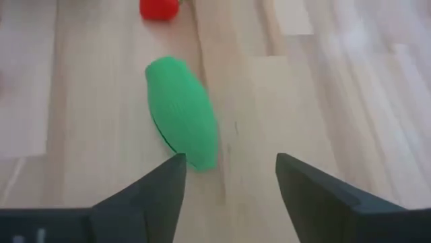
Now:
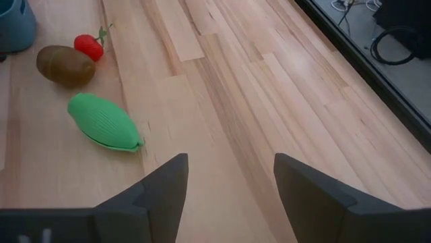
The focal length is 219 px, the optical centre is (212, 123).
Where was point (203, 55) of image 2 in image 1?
[312, 32]
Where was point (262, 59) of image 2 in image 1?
[392, 52]
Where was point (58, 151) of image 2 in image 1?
[111, 137]
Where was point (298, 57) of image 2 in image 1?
out of view
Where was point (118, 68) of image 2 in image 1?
[197, 28]
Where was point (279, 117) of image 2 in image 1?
[407, 147]
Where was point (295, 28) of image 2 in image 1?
out of view
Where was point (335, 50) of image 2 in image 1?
out of view
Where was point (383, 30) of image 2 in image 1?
out of view
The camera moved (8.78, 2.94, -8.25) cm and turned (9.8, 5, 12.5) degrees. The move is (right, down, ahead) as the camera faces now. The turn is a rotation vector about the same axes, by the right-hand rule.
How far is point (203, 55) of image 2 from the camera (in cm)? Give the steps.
Same point in image 1: (312, 32)
Lens distortion: small
Corrected for the turn = (312, 32) rotated by (-9.8, -5, -12.5) degrees = (269, 60)
Disparity in x = 269 - 203 = 66 px
Pixels from centre = 269 - 212 = 57 px
Depth = (focal length × move right - pixels from centre × move ahead) / disparity = (219 × 8.78 - 57 × (-8.25)) / 66 = (1922.82 - (-470.25)) / 66 = 2393.07 / 66 = 36.3 cm
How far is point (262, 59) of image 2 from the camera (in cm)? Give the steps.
Same point in image 1: (392, 52)
Lens distortion: small
Corrected for the turn = (392, 52) rotated by (-9.8, -5, -12.5) degrees = (341, 63)
Disparity in x = 341 - 262 = 79 px
Pixels from centre = 341 - 212 = 129 px
Depth = (focal length × move right - pixels from centre × move ahead) / disparity = (219 × 8.78 - 129 × (-8.25)) / 79 = (1922.82 - (-1064.25)) / 79 = 2987.07 / 79 = 37.8 cm
